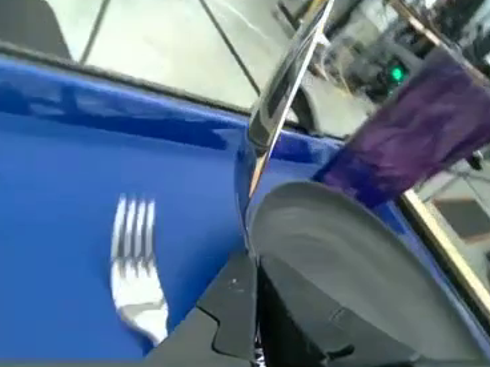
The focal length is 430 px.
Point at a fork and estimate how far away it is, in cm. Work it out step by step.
Location: (136, 286)
Endpoints: (110, 274), (157, 268)
Span in the image = sqrt((157 - 110)^2 + (274 - 268)^2) = 47 px
Real span ≈ 2.5 cm
Distance from the camera = focal length * real span / span in the image = 430 * 2.5 / 47 = 22.9 cm
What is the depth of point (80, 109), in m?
0.26
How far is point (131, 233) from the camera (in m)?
0.24
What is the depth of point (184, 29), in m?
2.90
